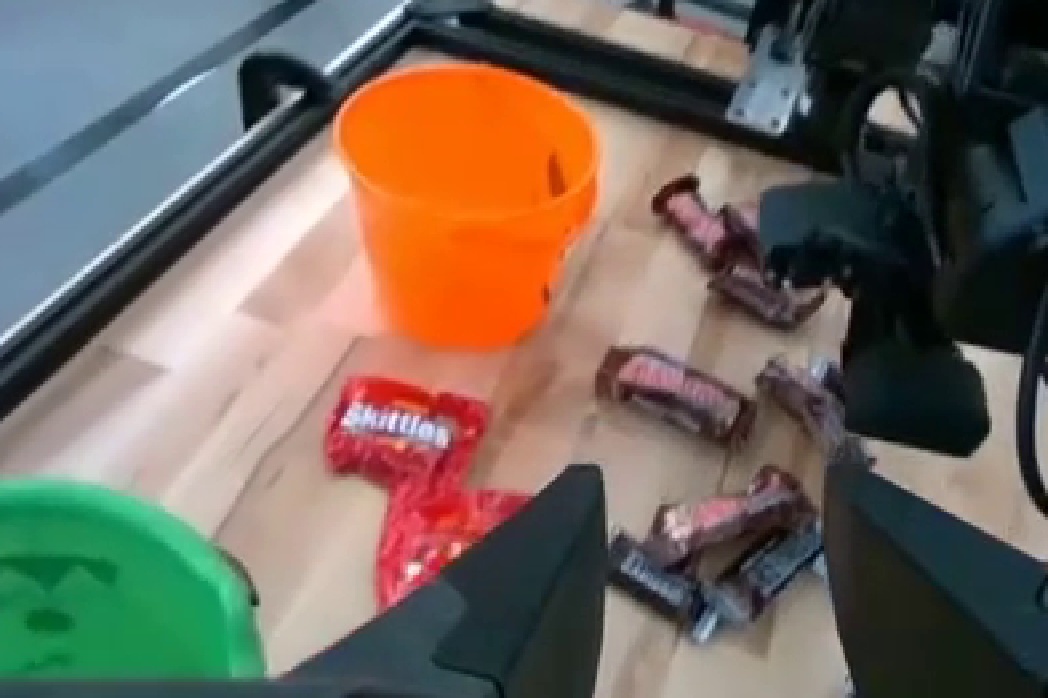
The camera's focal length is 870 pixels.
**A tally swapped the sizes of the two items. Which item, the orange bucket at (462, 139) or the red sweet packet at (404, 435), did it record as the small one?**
the orange bucket

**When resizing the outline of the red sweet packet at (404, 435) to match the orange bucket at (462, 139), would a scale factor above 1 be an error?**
no

